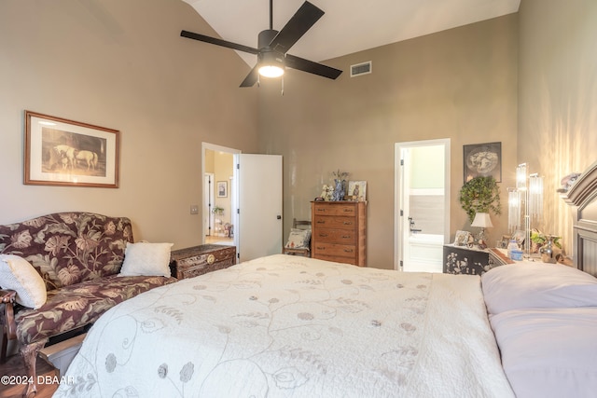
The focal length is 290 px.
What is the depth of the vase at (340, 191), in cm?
453.1
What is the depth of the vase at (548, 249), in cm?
217.6
